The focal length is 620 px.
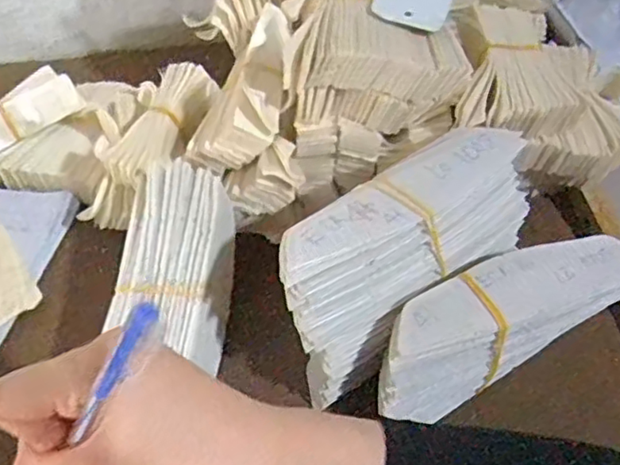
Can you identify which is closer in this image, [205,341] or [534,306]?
[534,306]

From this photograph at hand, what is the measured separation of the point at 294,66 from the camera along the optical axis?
0.430 metres

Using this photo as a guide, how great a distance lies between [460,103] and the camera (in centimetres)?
44.0

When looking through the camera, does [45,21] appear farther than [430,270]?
Yes

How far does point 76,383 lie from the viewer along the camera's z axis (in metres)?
0.258

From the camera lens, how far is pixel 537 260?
0.403 m

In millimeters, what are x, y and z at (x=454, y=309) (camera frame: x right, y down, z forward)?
(91, 48, 383)

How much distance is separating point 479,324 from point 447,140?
13.2cm

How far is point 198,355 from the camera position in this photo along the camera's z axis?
43.4 centimetres

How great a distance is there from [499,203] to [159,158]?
263 millimetres

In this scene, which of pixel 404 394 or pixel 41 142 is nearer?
pixel 404 394

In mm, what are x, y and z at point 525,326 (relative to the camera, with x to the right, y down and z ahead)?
(136, 60, 379)

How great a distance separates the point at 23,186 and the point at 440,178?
1.186 ft

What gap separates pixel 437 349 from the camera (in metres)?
0.370

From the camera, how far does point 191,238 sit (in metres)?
0.450

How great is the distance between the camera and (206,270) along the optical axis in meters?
0.442

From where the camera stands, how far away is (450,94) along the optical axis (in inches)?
17.57

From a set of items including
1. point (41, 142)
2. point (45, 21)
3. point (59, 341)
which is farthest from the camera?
point (45, 21)

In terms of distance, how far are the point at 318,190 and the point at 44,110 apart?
0.245m

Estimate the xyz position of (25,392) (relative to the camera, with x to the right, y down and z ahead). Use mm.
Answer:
(-110, 63, 262)

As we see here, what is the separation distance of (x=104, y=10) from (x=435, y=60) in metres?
0.401

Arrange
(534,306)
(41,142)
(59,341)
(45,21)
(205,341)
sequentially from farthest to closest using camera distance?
(45,21), (41,142), (59,341), (205,341), (534,306)

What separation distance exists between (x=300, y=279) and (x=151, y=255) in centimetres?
13.2
